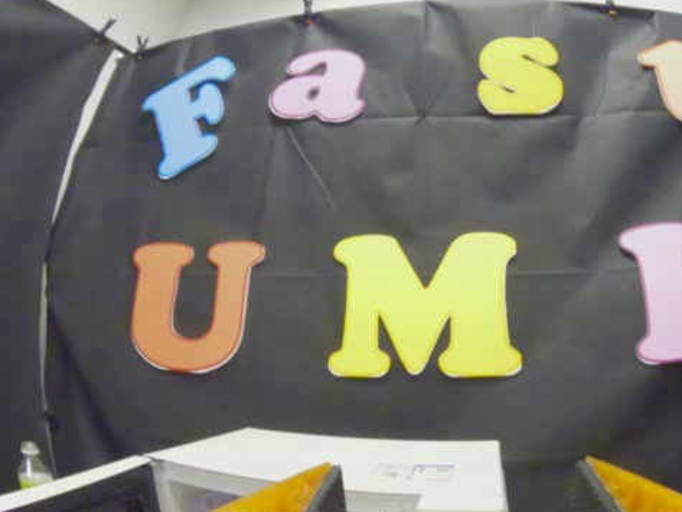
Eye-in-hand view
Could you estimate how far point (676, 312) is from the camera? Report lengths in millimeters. Roughly 669 mm from the viewpoint.
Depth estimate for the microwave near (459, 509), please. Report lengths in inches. Its depth is about 13.3 in.
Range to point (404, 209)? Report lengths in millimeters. Close to 908 mm.
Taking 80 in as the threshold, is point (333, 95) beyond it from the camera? no
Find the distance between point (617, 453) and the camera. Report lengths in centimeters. 63.2 cm or so.
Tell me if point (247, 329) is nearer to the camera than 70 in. yes
